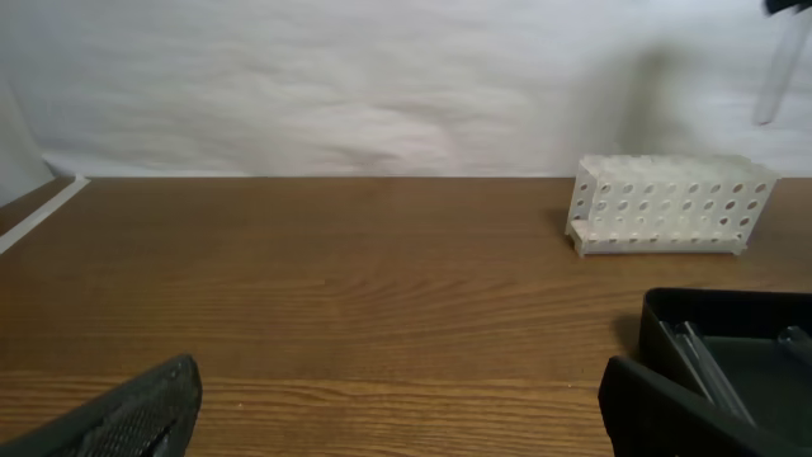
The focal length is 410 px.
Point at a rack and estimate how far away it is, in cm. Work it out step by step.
Location: (666, 205)
Endpoints: (671, 156), (671, 251)
Size in pixels = 251 - 156 = 95 px
Real size ≈ 10.3 cm
Distance from the camera = focal length × real size / size in pixels = 410 × 10.3 / 95 = 44.5 cm
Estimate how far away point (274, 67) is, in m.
0.58
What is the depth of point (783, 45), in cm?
52.8
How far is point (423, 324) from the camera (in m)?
0.36
